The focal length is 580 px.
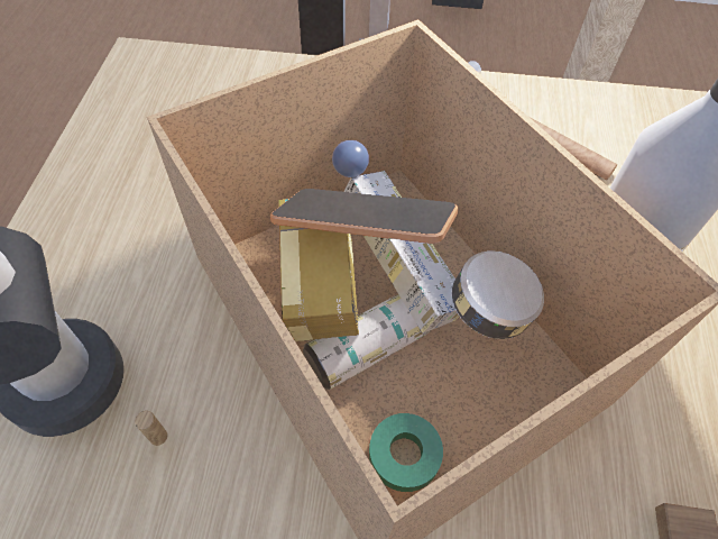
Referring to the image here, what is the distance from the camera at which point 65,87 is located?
83.74 inches

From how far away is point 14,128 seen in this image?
78.69 inches

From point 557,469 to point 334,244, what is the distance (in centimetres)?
31.2

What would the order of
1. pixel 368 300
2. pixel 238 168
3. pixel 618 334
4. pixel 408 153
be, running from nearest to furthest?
pixel 618 334
pixel 238 168
pixel 368 300
pixel 408 153

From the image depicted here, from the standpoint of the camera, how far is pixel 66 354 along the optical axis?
0.538 metres

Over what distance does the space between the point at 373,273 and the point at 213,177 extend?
21.4 centimetres

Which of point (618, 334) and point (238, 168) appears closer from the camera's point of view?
point (618, 334)

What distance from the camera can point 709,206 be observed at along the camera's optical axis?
476 millimetres

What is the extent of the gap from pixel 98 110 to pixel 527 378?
701 millimetres

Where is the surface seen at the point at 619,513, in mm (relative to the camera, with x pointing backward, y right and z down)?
(-546, 248, 232)

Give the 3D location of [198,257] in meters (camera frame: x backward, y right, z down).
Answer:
(-0.696, -0.194, -0.014)

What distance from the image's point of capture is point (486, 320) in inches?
21.05

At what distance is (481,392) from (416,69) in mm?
362

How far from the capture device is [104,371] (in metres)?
0.579

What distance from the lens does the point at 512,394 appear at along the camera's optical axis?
60.8cm

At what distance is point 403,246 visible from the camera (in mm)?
591

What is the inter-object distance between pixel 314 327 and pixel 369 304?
0.131 m

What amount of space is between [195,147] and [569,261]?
38.2 centimetres

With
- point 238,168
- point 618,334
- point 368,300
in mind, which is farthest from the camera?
point 368,300

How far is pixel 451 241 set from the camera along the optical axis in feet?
2.361

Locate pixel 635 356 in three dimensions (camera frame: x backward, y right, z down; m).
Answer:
(-0.395, 0.190, 0.060)

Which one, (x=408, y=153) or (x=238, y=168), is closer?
(x=238, y=168)
